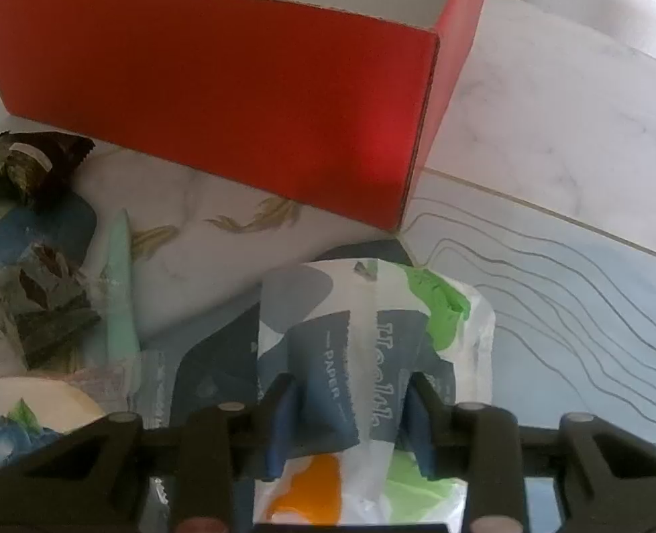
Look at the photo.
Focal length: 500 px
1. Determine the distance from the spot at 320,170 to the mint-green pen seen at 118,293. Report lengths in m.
0.105 metres
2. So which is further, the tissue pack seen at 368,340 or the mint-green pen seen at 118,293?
the mint-green pen
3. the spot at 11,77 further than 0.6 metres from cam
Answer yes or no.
no
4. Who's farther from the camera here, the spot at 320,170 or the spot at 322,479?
the spot at 320,170
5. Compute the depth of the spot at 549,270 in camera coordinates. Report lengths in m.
0.232 metres
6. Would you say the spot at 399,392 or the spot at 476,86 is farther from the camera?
the spot at 476,86
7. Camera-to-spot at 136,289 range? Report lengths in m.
0.215 metres
